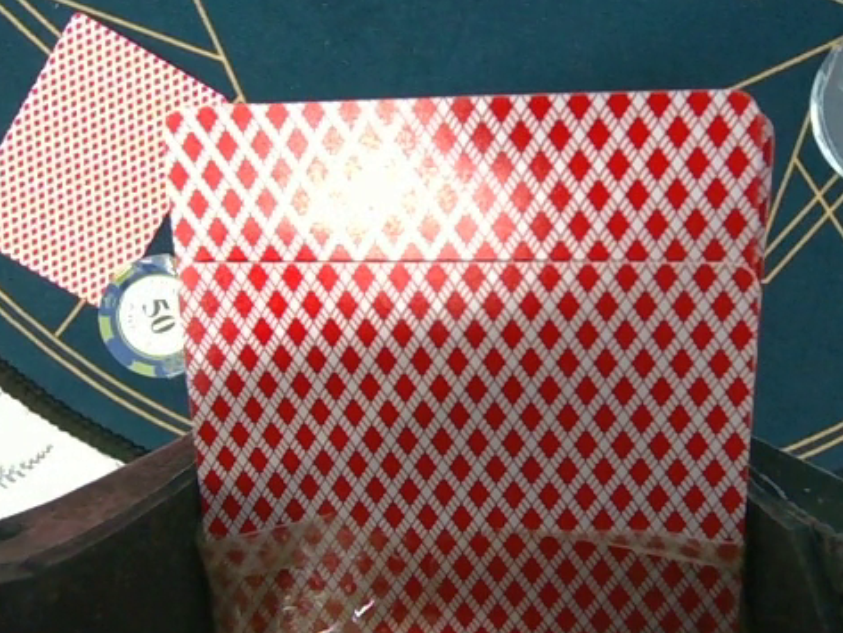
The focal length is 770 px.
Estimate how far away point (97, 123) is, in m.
0.273
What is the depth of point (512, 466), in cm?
8.7
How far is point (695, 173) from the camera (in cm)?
8.3
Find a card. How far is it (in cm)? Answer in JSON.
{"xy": [68, 204], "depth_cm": 27.4}
